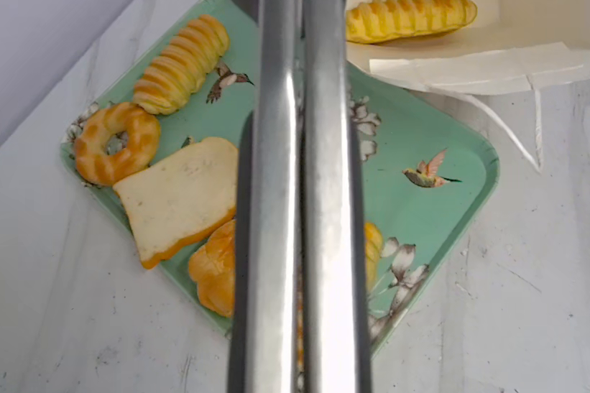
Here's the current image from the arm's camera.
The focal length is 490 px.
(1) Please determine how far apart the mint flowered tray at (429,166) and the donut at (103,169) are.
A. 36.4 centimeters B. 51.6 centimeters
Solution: A. 36.4 centimeters
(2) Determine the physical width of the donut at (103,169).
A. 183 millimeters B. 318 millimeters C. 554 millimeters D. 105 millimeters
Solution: D. 105 millimeters
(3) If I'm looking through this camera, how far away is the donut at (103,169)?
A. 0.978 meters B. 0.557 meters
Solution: B. 0.557 meters
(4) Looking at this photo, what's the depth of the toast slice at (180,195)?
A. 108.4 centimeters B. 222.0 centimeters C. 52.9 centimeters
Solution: C. 52.9 centimeters
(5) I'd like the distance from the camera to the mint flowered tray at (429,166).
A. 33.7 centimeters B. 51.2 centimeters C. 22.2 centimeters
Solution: B. 51.2 centimeters
